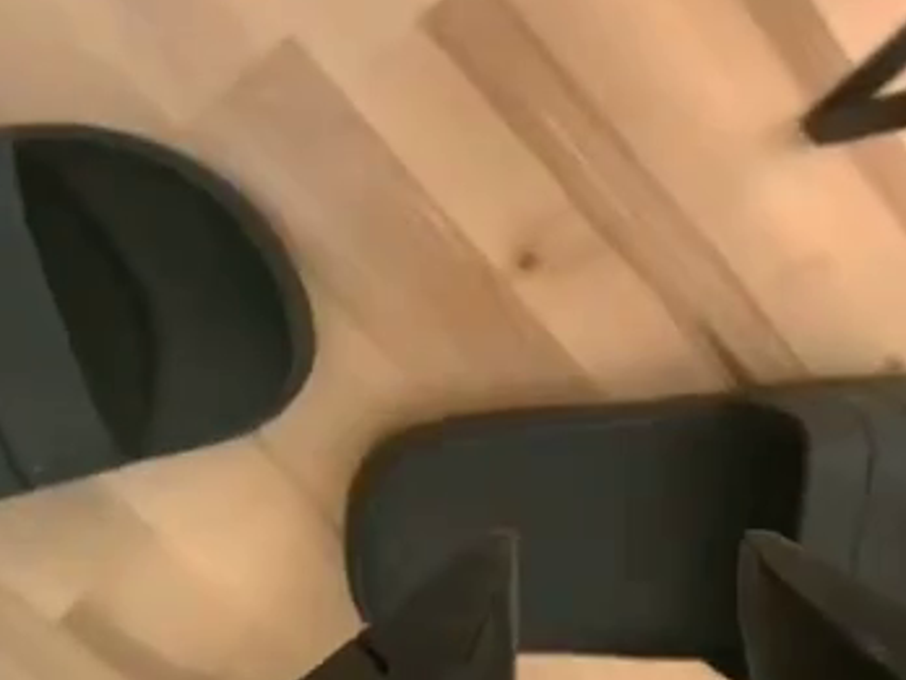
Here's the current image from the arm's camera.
Moving forward 0.087 m along where it's aimed, does the hand stay short of the black slide @ (x=717, y=514)?
Answer: Yes
How much lateral travel brings the tool tip in line with the black slide @ (x=717, y=514) (m)?
Answer: right by 0.036
